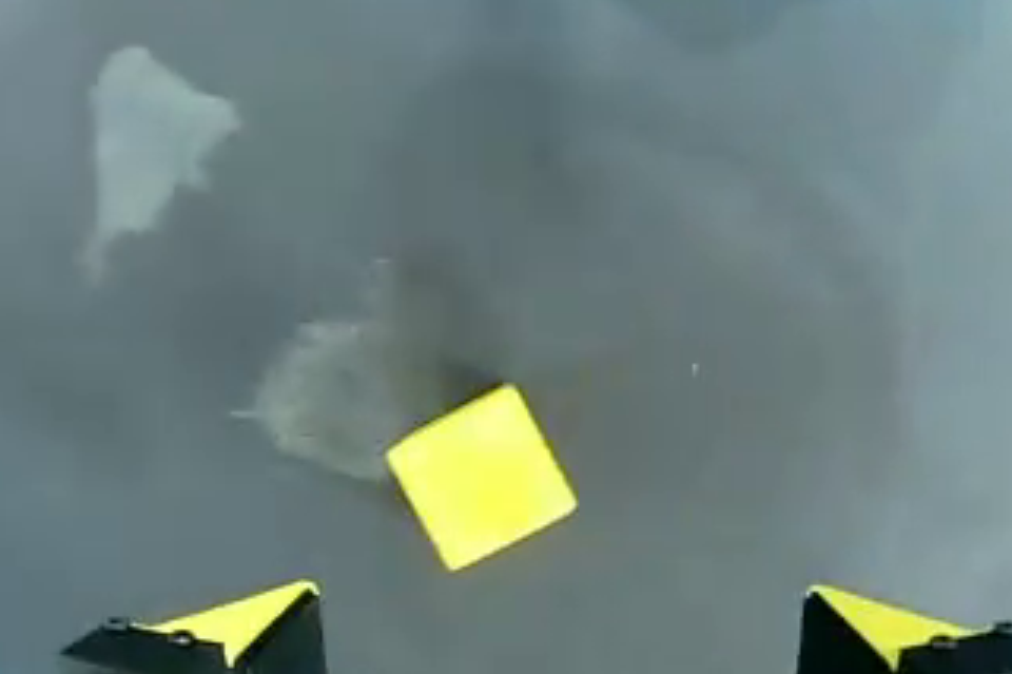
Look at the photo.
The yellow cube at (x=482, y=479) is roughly 3 centimeters across.
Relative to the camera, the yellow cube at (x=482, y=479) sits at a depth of 14 centimeters.
